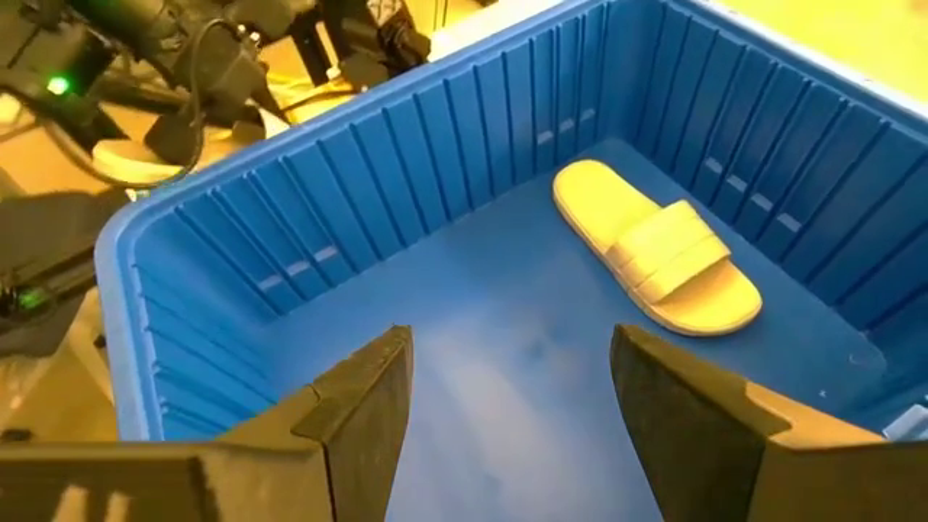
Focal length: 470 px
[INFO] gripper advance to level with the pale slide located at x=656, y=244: 0.32 m.
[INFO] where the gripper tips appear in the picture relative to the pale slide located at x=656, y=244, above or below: Below.
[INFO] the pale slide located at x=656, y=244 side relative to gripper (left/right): Right.
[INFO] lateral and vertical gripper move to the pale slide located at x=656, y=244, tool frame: 0.17 m right, then 0.08 m down.
